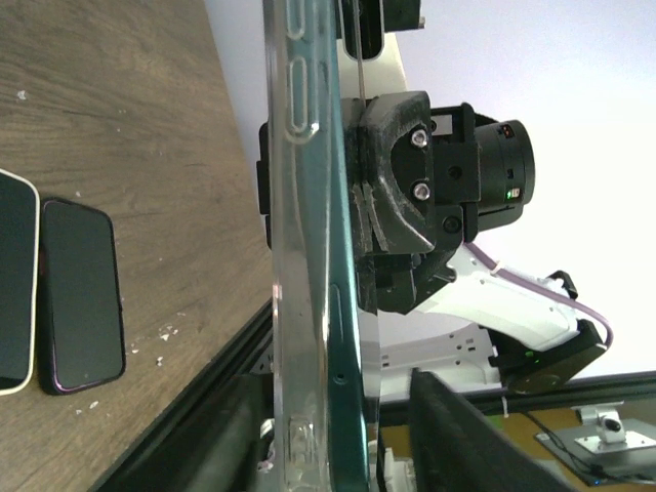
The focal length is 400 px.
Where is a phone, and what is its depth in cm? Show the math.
Position in the image: (80, 340)
Edge pixels: (82, 205), (82, 388)
Size in pixels = 388 - 205 = 183 px
Actual size ≈ 15.1 cm
Distance from the camera = focal length * actual size / size in pixels = 400 * 15.1 / 183 = 33.0 cm
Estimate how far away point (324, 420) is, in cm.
7.5
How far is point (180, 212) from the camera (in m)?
0.512
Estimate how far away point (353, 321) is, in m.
0.075
